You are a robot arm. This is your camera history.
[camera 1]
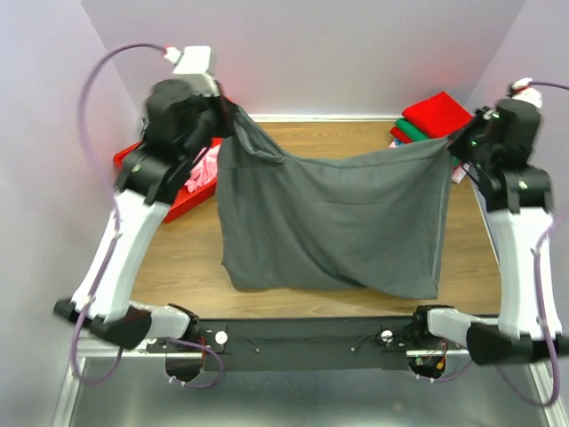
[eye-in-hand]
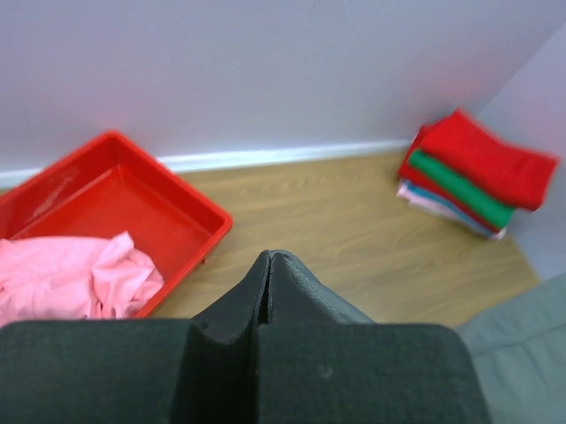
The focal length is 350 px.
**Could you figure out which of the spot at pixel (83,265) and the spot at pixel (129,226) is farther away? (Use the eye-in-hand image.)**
spot at pixel (129,226)

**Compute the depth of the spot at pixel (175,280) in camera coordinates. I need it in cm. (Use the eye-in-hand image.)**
50.8

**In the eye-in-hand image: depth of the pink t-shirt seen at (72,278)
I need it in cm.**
48.2

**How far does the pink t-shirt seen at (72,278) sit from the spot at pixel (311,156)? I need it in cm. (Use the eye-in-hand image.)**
53.3

